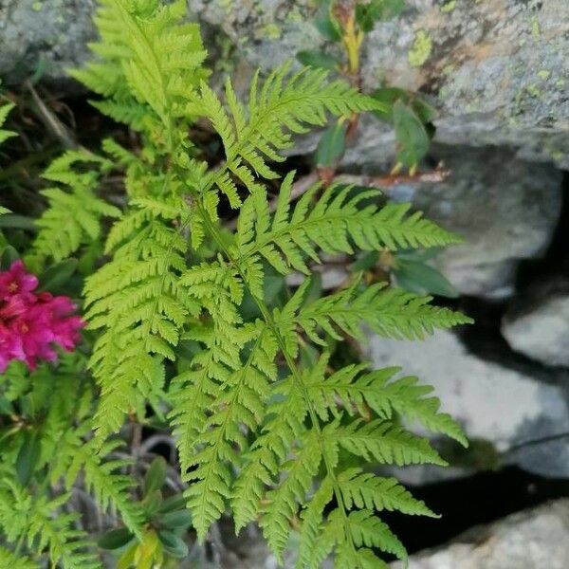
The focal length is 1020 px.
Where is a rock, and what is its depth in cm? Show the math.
Position in the image: (488, 214)
Edges: (485, 148), (496, 296)
Span in the image = sqrt((496 - 485)^2 + (296 - 148)^2) = 148 px
Actual span: about 10.2 cm
Distance = focal length * actual span / span in the image = 1020 * 10.2 / 148 = 70.3 cm
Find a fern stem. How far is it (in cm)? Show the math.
Position in the image: (292, 371)
Edges: (198, 203), (355, 553)
Span in the image = sqrt((355 - 198)^2 + (553 - 203)^2) = 384 px
Actual span: about 20.2 cm
Distance = focal length * actual span / span in the image = 1020 * 20.2 / 384 = 53.7 cm
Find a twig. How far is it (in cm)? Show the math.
Position in the image: (398, 178)
Edges: (338, 180), (449, 174)
Span in the image = sqrt((449 - 338)^2 + (180 - 174)^2) = 111 px
Actual span: about 6.9 cm
Distance = focal length * actual span / span in the image = 1020 * 6.9 / 111 = 63.4 cm
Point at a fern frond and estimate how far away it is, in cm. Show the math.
Position in the image: (137, 316)
Edges: (112, 431), (157, 211)
Span in the image = sqrt((157 - 112)^2 + (431 - 211)^2) = 225 px
Actual span: about 11.7 cm
Distance = focal length * actual span / span in the image = 1020 * 11.7 / 225 = 53.0 cm
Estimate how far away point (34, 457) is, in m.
0.611
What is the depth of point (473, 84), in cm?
59.5
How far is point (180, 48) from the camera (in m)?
0.529
